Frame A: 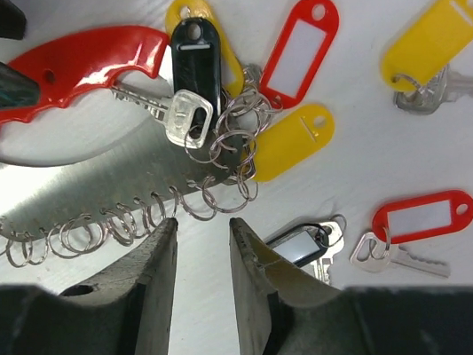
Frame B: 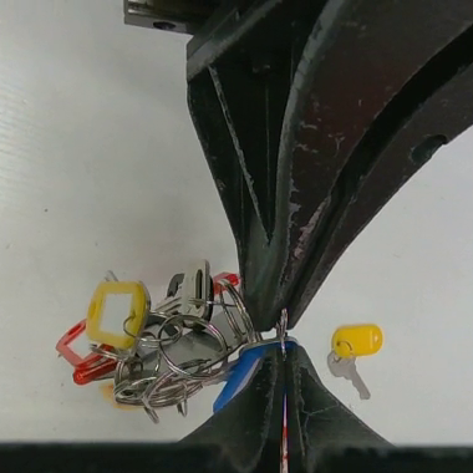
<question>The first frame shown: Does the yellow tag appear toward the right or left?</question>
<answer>Right.</answer>
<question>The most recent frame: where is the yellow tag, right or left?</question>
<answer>Left.</answer>
